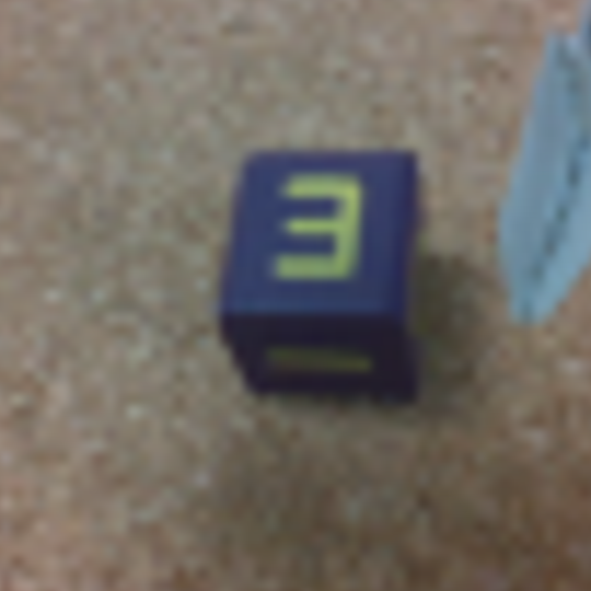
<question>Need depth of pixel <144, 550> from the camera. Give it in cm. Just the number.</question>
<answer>22.8</answer>
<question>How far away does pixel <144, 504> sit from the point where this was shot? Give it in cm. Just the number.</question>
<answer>23.2</answer>
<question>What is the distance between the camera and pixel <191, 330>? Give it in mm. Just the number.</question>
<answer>250</answer>
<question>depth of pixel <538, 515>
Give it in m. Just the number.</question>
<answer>0.220</answer>
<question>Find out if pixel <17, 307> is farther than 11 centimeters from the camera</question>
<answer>Yes.</answer>
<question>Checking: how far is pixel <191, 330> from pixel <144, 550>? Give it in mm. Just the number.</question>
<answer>46</answer>
